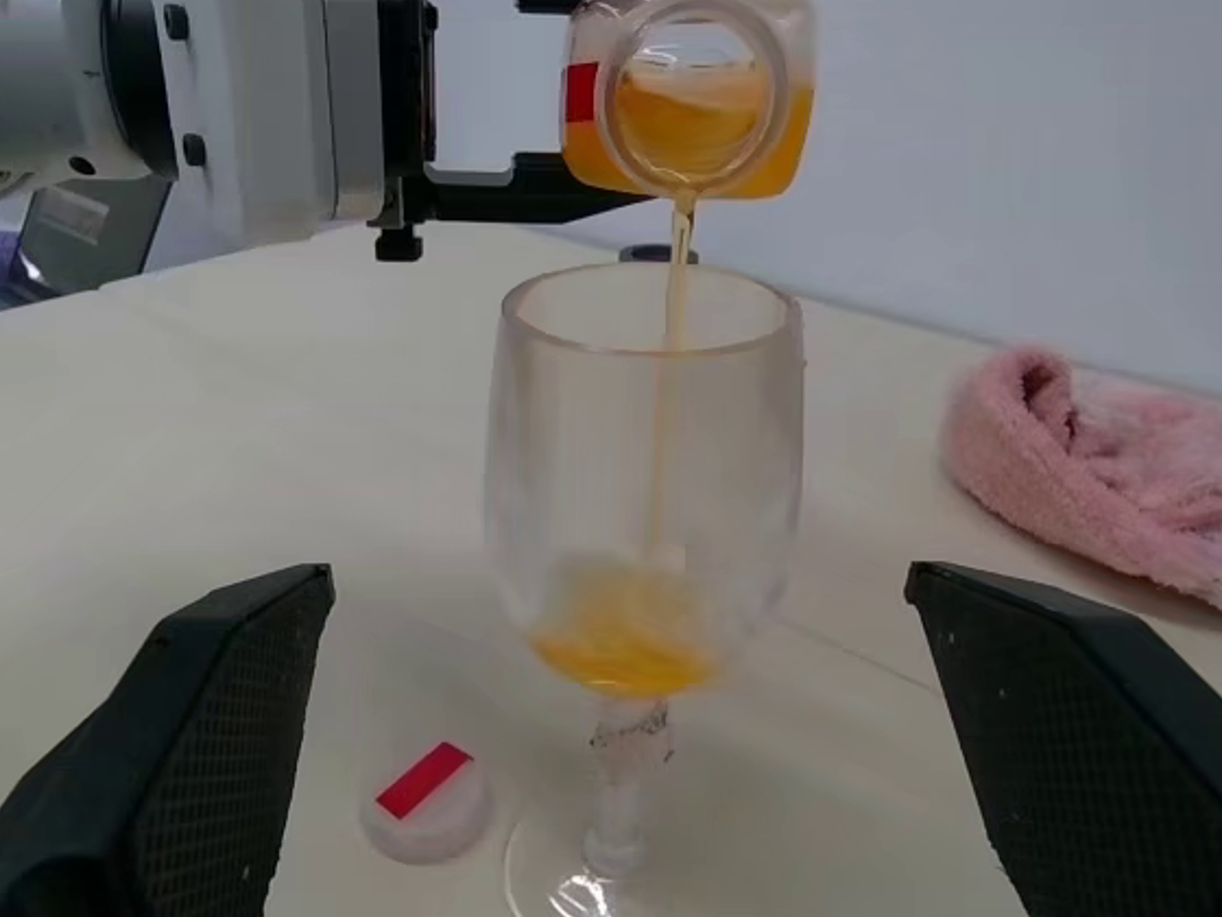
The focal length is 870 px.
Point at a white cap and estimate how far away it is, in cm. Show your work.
Pixel: (433, 800)
Endpoints: (387, 854), (483, 768)
Apparent size = √((483 − 387)² + (854 − 768)²) = 129 px
True size ≈ 3.7 cm
Depth = focal length × true size ÷ apparent size = 870 × 3.7 ÷ 129 = 25.0 cm
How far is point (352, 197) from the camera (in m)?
0.18
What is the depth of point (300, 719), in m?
0.09
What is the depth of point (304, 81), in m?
0.16
